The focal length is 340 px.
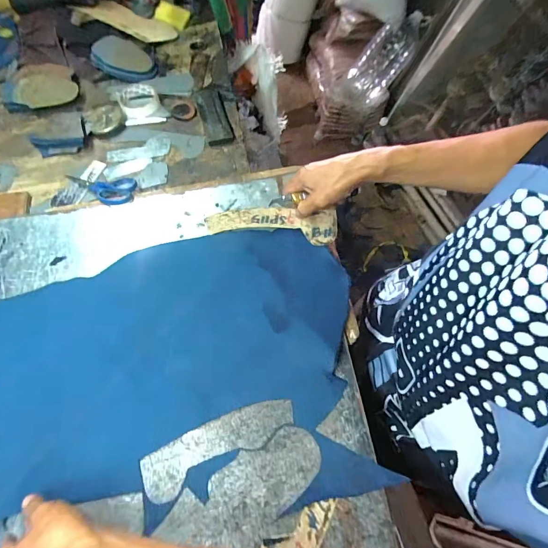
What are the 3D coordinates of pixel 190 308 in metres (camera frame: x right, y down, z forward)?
(-0.131, 0.051, 0.516)

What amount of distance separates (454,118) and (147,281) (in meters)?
1.674

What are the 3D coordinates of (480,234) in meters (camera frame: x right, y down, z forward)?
(0.177, -0.036, 0.308)

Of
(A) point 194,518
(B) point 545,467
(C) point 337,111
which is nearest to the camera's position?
(B) point 545,467

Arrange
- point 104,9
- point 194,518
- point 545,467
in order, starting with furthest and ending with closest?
point 104,9
point 194,518
point 545,467

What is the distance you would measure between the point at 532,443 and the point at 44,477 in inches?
20.51

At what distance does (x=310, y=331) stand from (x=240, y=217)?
0.206 m

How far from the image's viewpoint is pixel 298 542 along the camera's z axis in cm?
42.2

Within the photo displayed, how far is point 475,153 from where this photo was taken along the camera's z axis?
409 millimetres

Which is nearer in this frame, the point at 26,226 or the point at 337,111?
the point at 26,226

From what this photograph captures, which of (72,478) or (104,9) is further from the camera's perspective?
(104,9)

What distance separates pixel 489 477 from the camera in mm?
312

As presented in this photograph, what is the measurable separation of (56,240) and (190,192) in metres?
0.247

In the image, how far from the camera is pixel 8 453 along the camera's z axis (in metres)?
0.429

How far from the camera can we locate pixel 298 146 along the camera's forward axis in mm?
1763

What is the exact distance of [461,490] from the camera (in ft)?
1.143

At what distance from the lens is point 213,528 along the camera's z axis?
1.397 feet

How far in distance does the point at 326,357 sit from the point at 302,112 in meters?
1.730

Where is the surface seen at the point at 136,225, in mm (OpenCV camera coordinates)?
(-245, -87, 570)

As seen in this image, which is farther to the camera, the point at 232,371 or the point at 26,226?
the point at 26,226

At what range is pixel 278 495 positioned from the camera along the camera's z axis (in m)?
0.440

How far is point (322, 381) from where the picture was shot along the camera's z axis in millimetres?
484

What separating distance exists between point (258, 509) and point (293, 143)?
1665 millimetres
